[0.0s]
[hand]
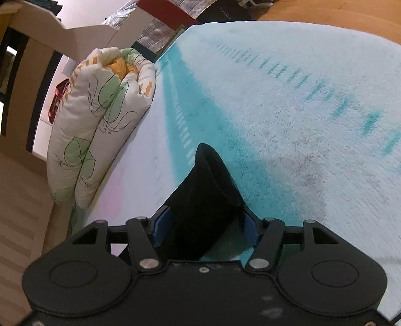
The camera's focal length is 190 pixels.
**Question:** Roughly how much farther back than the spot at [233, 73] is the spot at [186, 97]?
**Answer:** 3.6 inches

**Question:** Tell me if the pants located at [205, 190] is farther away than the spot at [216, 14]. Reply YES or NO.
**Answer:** NO

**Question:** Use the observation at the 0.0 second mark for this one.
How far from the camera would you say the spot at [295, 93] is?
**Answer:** 6.1 inches

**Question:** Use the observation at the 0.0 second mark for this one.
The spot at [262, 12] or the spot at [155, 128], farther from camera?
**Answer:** the spot at [262, 12]

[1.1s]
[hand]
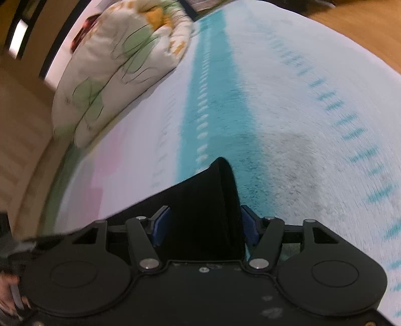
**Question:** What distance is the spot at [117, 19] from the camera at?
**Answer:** 13.7 inches

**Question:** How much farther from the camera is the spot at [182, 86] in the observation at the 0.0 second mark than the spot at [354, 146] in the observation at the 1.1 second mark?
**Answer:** 10.9 inches

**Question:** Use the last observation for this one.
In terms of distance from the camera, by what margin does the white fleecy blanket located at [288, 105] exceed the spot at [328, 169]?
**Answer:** 2.1 inches

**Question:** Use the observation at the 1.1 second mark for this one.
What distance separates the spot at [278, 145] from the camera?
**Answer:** 6.3 inches

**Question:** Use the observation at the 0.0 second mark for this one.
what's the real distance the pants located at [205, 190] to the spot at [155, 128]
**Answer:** 11.6 inches

